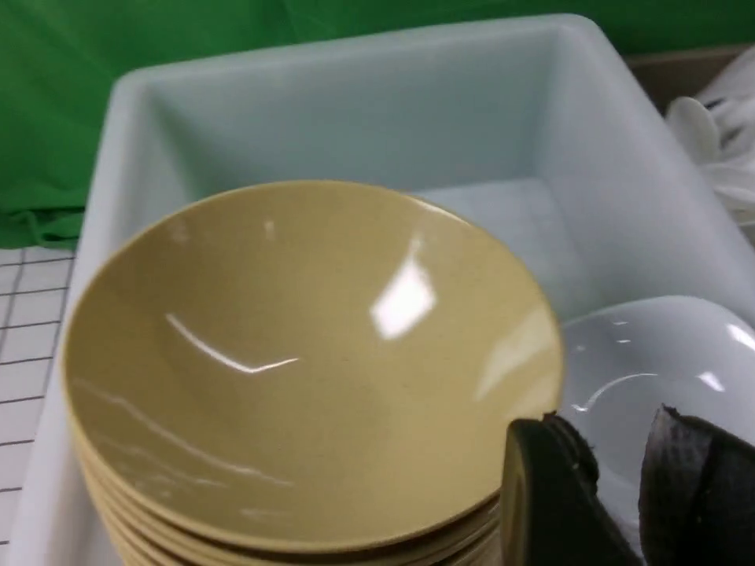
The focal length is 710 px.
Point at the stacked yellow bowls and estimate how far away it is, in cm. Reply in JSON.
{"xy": [304, 353], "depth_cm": 40.1}
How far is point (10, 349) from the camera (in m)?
0.603
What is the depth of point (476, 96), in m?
0.622
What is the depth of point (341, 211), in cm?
40.0
